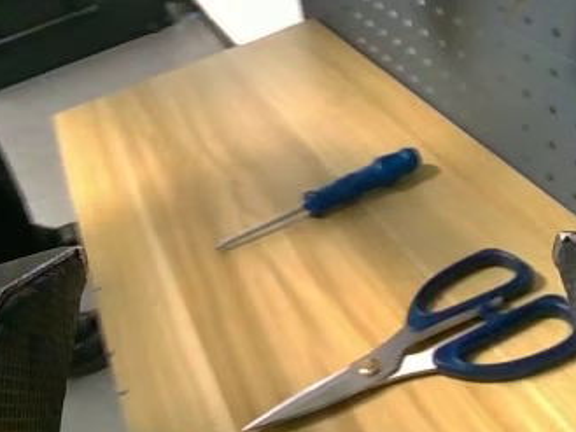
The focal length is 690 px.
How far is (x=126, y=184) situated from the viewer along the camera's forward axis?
0.554 m

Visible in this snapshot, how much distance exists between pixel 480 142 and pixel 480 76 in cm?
5.5

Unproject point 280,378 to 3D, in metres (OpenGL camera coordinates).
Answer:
(-0.004, -0.086, -0.363)

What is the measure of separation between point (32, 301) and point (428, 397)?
288 millimetres

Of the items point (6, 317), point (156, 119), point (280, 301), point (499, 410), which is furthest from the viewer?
point (156, 119)

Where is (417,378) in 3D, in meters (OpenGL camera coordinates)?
(0.065, -0.082, -0.350)

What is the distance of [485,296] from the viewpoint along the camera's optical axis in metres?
0.378

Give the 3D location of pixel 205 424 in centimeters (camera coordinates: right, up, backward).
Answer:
(-4.1, -10.5, -34.5)

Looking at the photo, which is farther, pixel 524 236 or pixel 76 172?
pixel 76 172

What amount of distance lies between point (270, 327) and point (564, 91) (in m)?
0.213

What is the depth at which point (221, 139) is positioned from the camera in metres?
0.581

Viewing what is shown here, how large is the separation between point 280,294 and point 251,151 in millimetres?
173

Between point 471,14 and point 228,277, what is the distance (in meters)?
0.234

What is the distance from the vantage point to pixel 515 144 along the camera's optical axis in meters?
0.469

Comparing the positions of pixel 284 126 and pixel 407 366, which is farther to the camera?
pixel 284 126

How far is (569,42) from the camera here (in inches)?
14.68

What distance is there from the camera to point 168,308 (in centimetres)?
42.2

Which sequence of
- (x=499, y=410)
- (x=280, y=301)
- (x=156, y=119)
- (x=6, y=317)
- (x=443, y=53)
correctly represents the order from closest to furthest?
(x=6, y=317) → (x=499, y=410) → (x=280, y=301) → (x=443, y=53) → (x=156, y=119)

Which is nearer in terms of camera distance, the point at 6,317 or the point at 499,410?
the point at 6,317

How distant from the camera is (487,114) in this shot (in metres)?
0.492

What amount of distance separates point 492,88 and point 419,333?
194mm

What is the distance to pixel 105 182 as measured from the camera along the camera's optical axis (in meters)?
0.564

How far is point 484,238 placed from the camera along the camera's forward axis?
1.390ft
